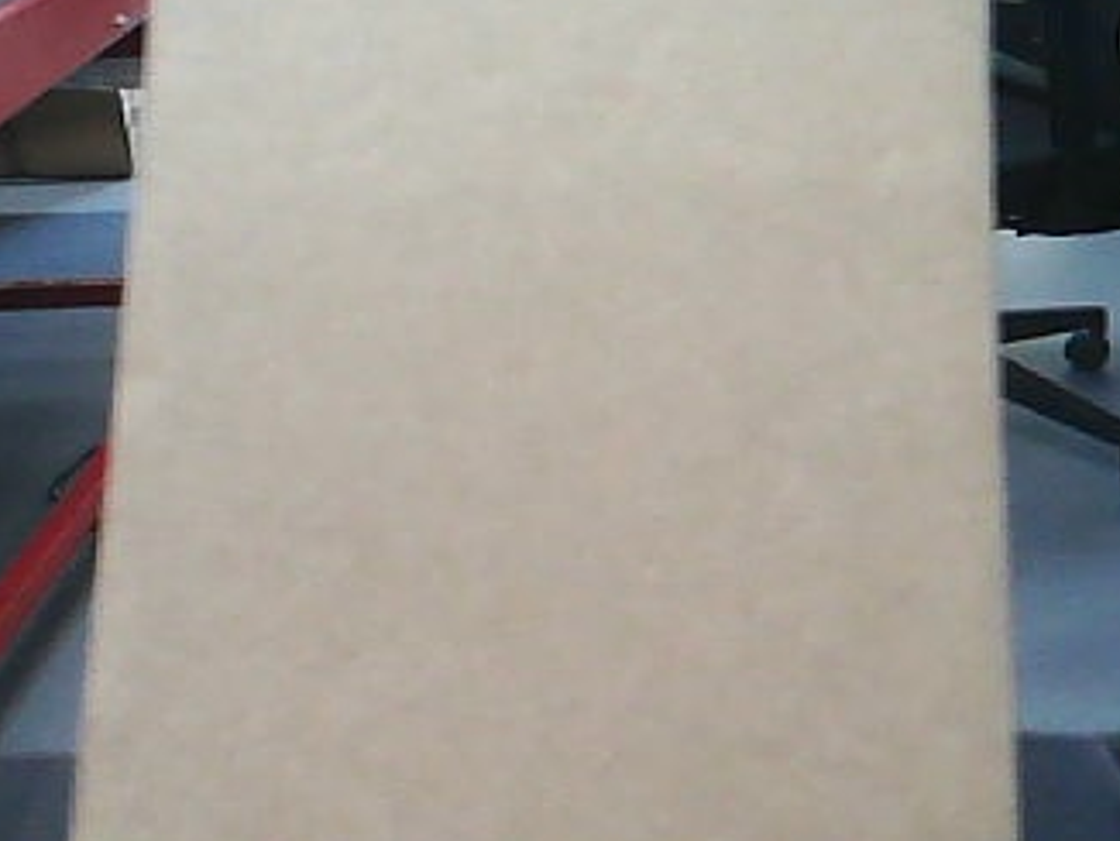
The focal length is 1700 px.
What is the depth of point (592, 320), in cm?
8.7
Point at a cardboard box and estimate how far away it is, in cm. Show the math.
Position in the image: (551, 485)
Opposite edges: (115, 449), (1001, 449)
Span in the image = 1001 - 115 = 886 px
True span ≈ 4.5 cm
Depth = focal length · true span / span in the image = 1700 · 4.5 / 886 = 8.6 cm
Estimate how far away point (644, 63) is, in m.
0.09
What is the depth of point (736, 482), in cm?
8.4
